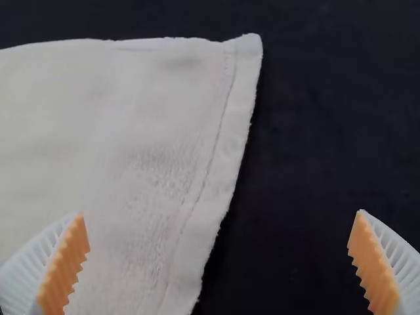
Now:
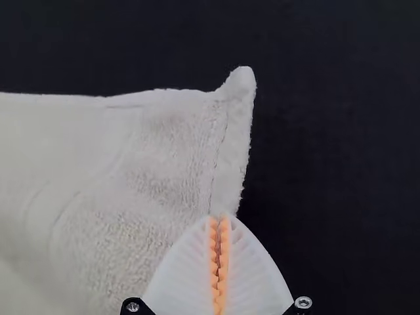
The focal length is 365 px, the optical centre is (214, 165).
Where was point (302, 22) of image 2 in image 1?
out of view
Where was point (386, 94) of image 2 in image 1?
[368, 34]
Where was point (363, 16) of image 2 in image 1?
out of view
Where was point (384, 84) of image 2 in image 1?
[365, 24]
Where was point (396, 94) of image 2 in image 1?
[379, 33]
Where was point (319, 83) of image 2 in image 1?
[295, 28]
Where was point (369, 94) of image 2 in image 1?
[350, 35]
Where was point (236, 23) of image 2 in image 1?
out of view
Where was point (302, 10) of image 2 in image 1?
out of view
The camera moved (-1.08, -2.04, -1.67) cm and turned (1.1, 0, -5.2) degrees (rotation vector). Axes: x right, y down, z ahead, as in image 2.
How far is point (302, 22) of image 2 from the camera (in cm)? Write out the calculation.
In image 1: out of view, so can't triangulate
Depth by eye: about 23.7 cm
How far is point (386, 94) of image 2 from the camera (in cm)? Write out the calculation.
In image 1: (368, 34)
Lens distortion: too large to triangulate
Depth by eye: about 19.6 cm
